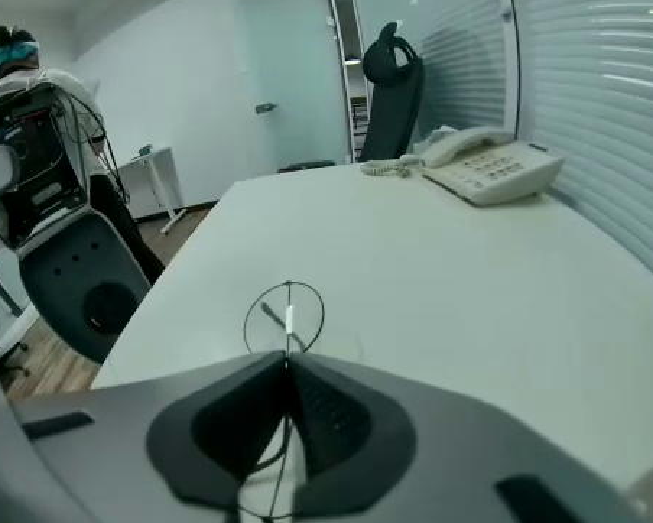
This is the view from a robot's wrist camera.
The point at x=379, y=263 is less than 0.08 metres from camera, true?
No
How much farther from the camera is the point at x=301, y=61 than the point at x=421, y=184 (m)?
About 1.26 metres.
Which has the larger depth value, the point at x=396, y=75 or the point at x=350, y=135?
The point at x=350, y=135 is further away.
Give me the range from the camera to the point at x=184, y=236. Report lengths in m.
It's 1.94 metres away.
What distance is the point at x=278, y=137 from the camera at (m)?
That's 2.02 metres.
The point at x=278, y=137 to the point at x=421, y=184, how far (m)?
I'd say 2.13 metres.
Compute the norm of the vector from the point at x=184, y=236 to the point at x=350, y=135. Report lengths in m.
Around 2.01 metres, point to point.
